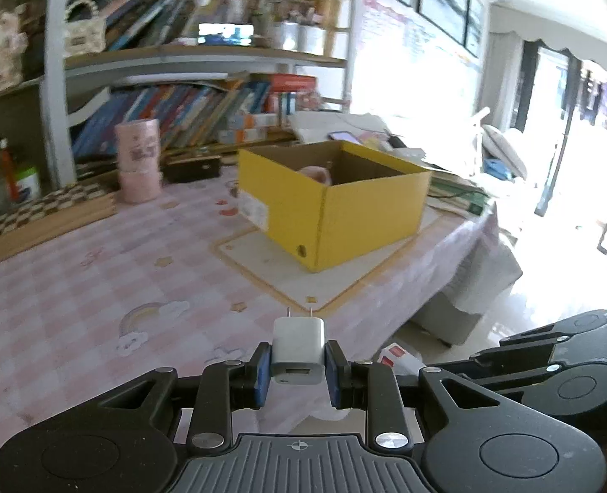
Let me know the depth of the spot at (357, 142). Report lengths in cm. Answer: approx. 86.5 cm
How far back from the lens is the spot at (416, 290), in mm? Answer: approx. 514 mm
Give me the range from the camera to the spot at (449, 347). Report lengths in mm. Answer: approx. 1278 mm
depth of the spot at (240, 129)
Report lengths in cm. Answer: approx. 86.0 cm
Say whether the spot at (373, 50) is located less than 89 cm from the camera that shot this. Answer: nope
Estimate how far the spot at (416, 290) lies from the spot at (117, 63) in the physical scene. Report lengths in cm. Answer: approx. 85.2 cm
